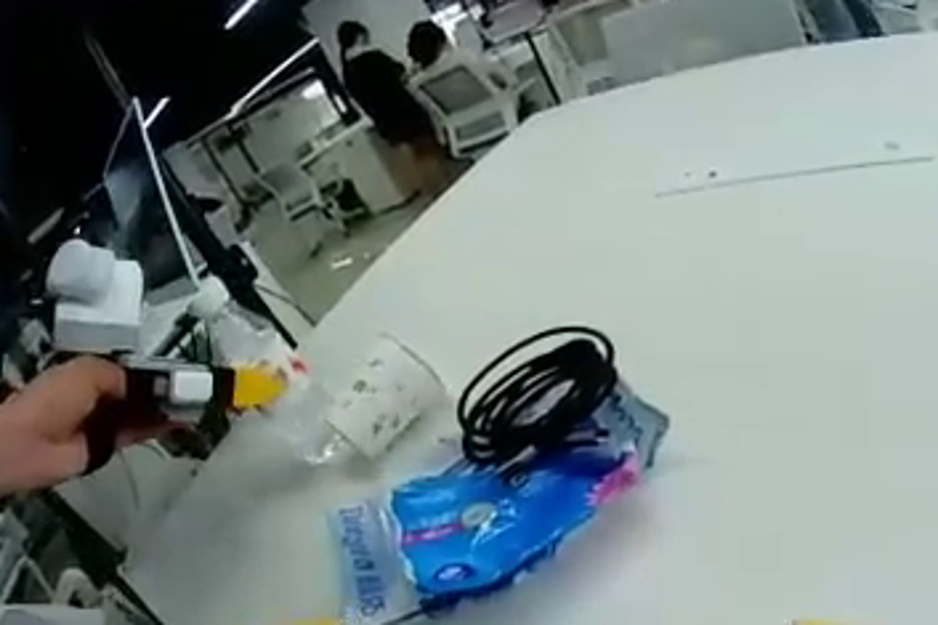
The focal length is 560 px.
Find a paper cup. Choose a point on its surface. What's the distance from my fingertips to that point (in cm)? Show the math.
Where the fingertips would meet: pixel (598, 611), depth ≈ 12.8 cm
Paper cup: pixel (394, 389), depth ≈ 38.2 cm
Ahead = object depth - fingertip depth = 38.2 - 12.8 = 25.4 cm
Right of the fingertips ≈ -12.1 cm
Down from the fingertips ≈ -5.0 cm
Straight-line distance = sqrt(ahead^2 + right^2 + down^2) = sqrt(25.4^2 + (-12.1)^2 + (-5.0)^2) = 28.6 cm
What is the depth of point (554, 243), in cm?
57.4
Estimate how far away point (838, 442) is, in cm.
25.6
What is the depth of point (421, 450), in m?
0.398
